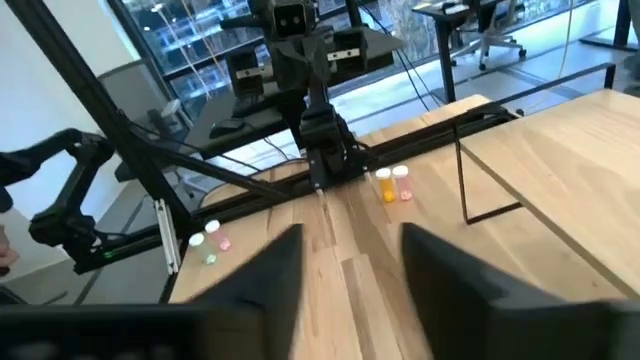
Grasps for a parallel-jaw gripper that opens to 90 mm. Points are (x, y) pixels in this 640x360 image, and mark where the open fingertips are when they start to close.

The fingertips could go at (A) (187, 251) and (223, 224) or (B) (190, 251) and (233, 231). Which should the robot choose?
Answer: B

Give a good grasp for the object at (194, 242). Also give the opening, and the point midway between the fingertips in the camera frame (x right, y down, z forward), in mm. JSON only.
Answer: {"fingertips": [[191, 254], [228, 229]], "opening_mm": 82, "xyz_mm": [-224, 119, 626]}

